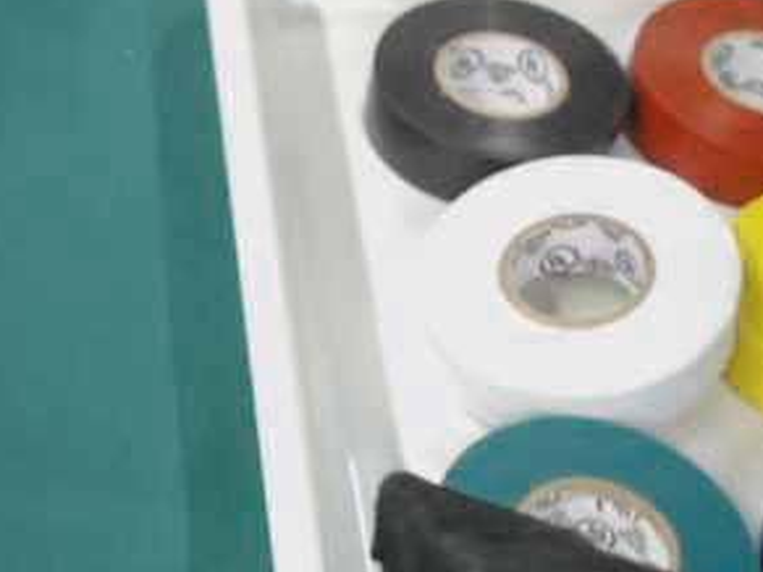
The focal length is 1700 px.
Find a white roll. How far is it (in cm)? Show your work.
Pixel: (580, 276)
Edge pixels: (423, 293), (738, 287)
Span in pixels = sqrt((738 - 423)**2 + (293 - 287)**2) = 315 px
Real span ~ 7.3 cm
Distance = focal length * real span / span in pixels = 1700 * 7.3 / 315 = 39.4 cm
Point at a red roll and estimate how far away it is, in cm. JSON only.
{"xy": [761, 98], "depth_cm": 47.0}
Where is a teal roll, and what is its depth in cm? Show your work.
Pixel: (593, 478)
Edge pixels: (485, 436), (750, 543)
Span in pixels = sqrt((750 - 485)**2 + (543 - 436)**2) = 286 px
Real span ~ 6.2 cm
Distance = focal length * real span / span in pixels = 1700 * 6.2 / 286 = 36.9 cm
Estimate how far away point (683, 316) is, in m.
0.394
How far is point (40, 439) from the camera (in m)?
0.406
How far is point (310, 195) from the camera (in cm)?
46.2
